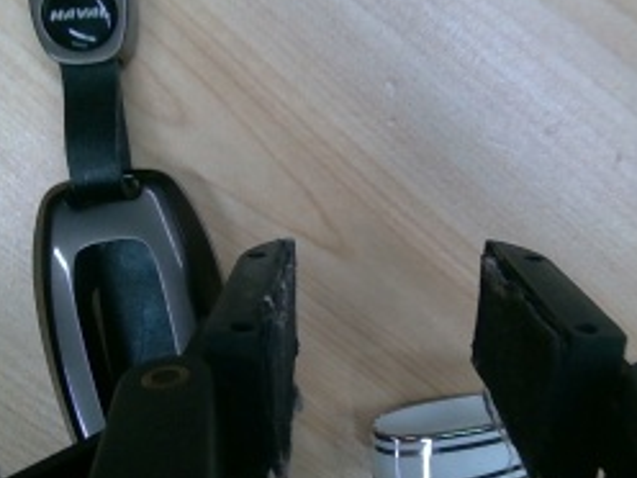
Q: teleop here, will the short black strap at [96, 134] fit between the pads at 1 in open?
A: yes
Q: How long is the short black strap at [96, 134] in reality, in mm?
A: about 29 mm
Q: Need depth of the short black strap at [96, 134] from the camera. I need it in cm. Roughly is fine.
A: about 12 cm
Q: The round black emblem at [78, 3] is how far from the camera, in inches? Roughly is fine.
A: about 5 in
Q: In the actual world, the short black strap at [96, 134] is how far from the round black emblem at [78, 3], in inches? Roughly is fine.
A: about 1 in
